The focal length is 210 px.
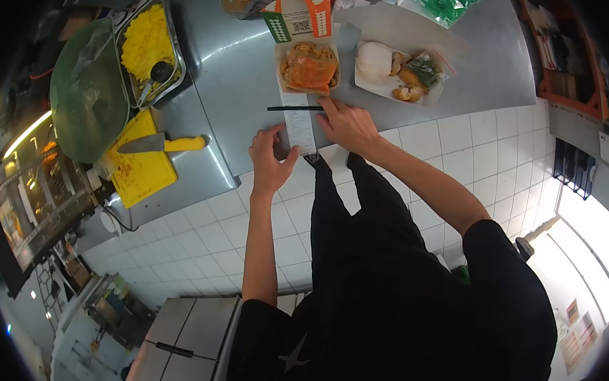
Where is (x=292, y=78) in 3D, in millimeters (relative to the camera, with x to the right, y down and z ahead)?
(-23, -221, 378)

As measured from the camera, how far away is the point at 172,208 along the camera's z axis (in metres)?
0.607

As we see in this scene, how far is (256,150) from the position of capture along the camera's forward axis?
45.8 centimetres

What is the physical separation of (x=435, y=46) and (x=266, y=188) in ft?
1.465

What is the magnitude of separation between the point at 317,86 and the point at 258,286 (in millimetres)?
418

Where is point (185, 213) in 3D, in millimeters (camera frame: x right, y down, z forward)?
(-1049, 194, 1660)

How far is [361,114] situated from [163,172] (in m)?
0.556

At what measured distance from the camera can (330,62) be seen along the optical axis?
356mm

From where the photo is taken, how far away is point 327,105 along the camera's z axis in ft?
1.269

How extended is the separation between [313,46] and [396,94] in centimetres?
19.4

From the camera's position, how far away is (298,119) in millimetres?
460

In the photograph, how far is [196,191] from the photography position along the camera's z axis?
55.9 centimetres

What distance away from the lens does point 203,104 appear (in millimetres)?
463

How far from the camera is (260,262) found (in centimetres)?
42.1

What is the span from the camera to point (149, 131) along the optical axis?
0.482 m

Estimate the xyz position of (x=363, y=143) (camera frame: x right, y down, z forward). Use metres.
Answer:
(0.111, -0.088, 0.383)

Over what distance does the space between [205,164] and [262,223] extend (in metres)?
0.235
